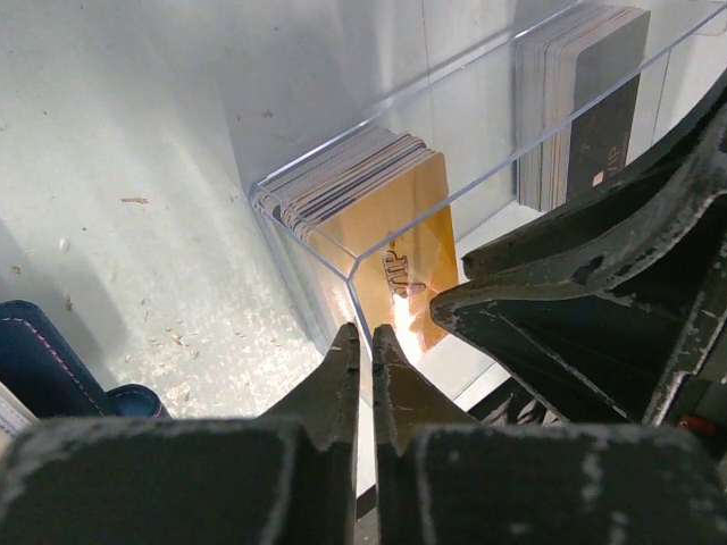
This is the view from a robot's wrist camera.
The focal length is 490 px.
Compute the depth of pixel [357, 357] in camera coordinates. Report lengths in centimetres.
11.4
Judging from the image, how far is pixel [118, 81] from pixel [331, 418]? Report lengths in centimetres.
10.7
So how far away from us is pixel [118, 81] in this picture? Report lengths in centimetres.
12.9
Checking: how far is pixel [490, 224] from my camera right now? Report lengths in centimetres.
26.5
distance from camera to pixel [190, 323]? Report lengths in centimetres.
17.7
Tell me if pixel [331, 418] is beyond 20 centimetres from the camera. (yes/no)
No
